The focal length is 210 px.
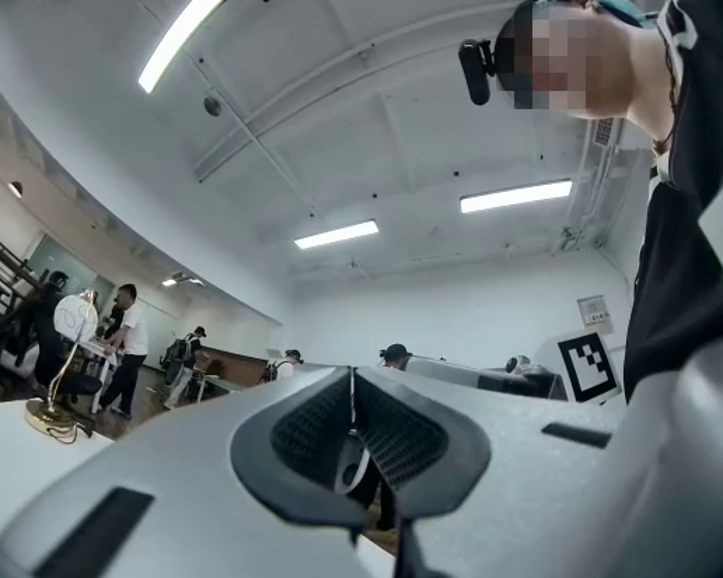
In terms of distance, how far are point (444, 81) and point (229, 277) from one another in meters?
3.776

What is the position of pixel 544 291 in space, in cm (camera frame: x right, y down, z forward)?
(265.0, 9.8, 255.2)

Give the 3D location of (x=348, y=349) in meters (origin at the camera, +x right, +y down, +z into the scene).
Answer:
(-0.215, 0.998, 3.440)

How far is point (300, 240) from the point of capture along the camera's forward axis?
264.8cm

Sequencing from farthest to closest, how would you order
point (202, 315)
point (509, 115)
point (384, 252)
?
point (202, 315) > point (384, 252) > point (509, 115)

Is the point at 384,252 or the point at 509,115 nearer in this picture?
the point at 509,115

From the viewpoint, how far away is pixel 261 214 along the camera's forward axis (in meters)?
3.186

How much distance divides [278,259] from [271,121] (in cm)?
264.6

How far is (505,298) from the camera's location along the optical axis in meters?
2.784

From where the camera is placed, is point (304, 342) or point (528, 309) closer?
point (528, 309)

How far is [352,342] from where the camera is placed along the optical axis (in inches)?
136.42

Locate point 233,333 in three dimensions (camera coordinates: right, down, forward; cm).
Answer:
(-316.9, 117.5, 474.4)

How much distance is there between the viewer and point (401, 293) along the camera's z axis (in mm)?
3496

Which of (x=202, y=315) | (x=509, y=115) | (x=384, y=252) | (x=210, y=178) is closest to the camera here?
(x=509, y=115)

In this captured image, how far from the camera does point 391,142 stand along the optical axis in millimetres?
1990

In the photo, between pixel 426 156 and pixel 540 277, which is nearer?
pixel 426 156

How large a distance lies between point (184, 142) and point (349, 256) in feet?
10.761

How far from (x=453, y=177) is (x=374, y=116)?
1.161 metres

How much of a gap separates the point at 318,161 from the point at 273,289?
2.538 meters

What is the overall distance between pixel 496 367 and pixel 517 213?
2116 mm

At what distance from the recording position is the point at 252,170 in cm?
242.7

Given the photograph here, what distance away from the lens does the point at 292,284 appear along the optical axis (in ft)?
14.339

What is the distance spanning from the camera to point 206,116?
67.90 inches
